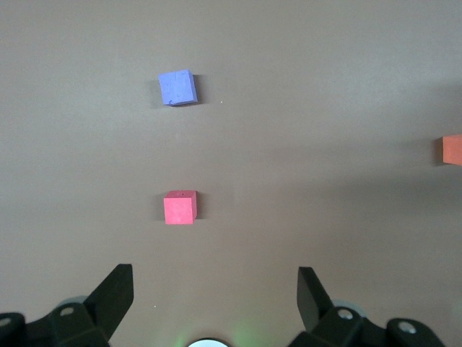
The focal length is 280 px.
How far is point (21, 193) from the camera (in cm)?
65.2
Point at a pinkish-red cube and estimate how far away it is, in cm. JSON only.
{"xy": [180, 205], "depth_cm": 59.2}
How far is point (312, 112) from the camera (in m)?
0.606
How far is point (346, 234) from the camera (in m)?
0.660
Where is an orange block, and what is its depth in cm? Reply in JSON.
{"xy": [451, 142], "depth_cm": 59.7}
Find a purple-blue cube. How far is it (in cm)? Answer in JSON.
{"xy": [177, 83], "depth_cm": 54.5}
